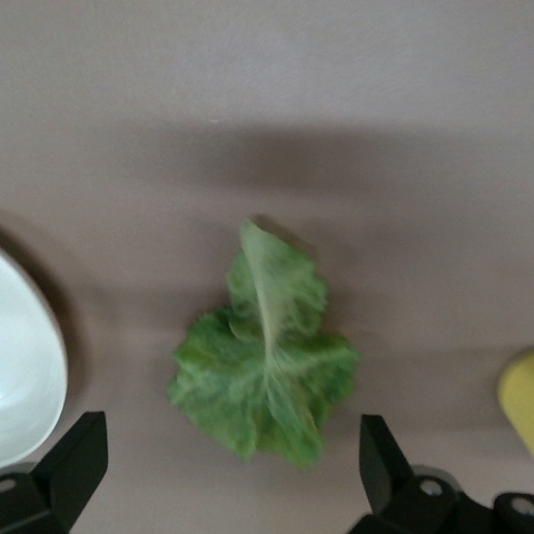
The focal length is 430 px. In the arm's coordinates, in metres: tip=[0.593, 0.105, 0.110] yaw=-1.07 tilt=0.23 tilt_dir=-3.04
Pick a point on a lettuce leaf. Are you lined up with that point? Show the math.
Lettuce leaf: pixel (259, 381)
Going straight down, the gripper lands at: (259, 322)
Gap right in the image ≈ -0.002 m
Gap up in the image ≈ -0.045 m
Image right, in the arm's axes = (cos(yaw), sin(yaw)) = (cos(-1.07), sin(-1.07)) = (0.480, -0.877)
Image up, in the arm's axes = (-sin(yaw), cos(yaw)) = (0.877, 0.480)
Move = gap right · image right + gap up · image up = -0.002 · (0.480, -0.877) + (-0.045) · (0.877, 0.480) = (-0.040, -0.020) m
New position = tip + move = (0.593, 0.105) + (-0.040, -0.020) = (0.553, 0.085) m
Distance to move = √((-0.040)² + (-0.020)²) = 0.045 m
Lined up (within 0.02 m)? 0.045 ≥ 0.02, so no
